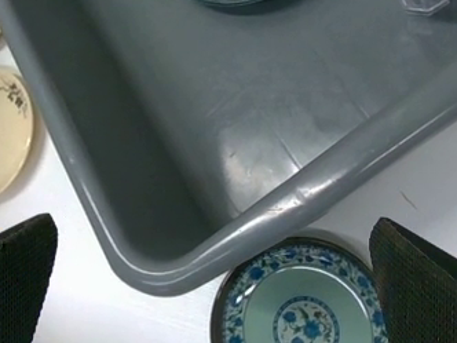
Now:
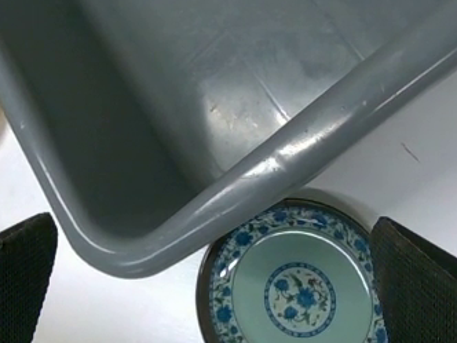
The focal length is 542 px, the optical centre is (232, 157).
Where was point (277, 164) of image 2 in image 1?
[297, 199]
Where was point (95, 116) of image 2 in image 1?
[130, 156]
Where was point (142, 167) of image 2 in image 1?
[169, 203]
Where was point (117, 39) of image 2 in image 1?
[148, 89]
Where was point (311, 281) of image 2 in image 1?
[317, 314]
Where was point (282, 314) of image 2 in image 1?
out of view
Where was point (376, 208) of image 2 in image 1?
hidden
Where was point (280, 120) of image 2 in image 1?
[293, 167]
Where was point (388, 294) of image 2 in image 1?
on the gripper
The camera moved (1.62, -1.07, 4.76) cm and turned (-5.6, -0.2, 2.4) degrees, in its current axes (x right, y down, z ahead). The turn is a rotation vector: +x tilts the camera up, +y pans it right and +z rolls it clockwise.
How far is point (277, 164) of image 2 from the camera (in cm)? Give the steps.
Match in image 1: (297, 199)
Lens distortion: small
With the camera's turn undone = (297, 199) rotated by (5.6, 0.2, -2.4) degrees = (299, 143)
Parallax in x = 299 - 277 = 22 px
Pixels from centre = 299 - 232 = 67 px
Depth = (focal length × move right - pixels from centre × move ahead) / parallax = (542 × 1.62 - 67 × 4.76) / 22 = (878.04 - 318.92) / 22 = 559.12 / 22 = 25.4 cm
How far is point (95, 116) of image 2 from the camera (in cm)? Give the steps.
Match in image 1: (130, 156)
Lens distortion: small
With the camera's turn undone = (130, 156) rotated by (5.6, 0.2, -2.4) degrees = (130, 107)
Parallax in x = 130 - 95 = 35 px
Pixels from centre = 130 - 232 = -102 px
Depth = (focal length × move right - pixels from centre × move ahead) / parallax = (542 × 1.62 - (-102) × 4.76) / 35 = (878.04 - (-485.52)) / 35 = 1363.56 / 35 = 39.0 cm
